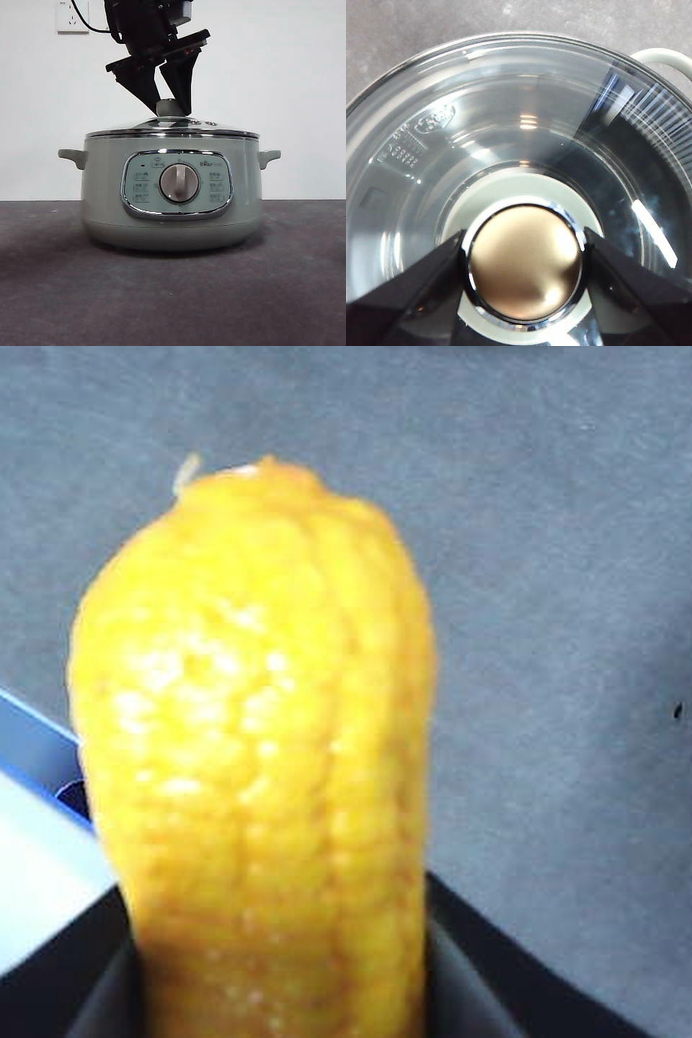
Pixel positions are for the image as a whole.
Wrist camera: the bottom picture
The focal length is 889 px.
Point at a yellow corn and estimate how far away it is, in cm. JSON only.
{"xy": [260, 817], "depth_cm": 9.2}
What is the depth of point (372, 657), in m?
0.093
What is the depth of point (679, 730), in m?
0.327
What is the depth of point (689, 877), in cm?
31.9
